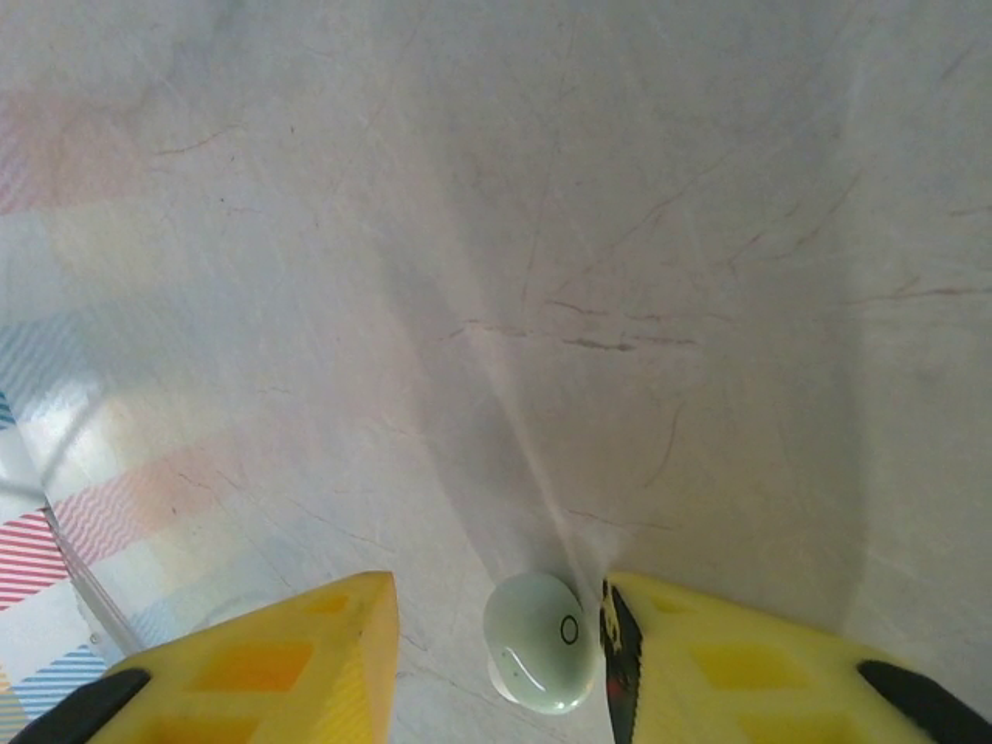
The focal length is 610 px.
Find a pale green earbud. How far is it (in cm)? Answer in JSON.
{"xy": [538, 639], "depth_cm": 9.3}
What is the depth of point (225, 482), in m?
0.19
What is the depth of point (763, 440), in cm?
6.7
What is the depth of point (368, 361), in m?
0.11
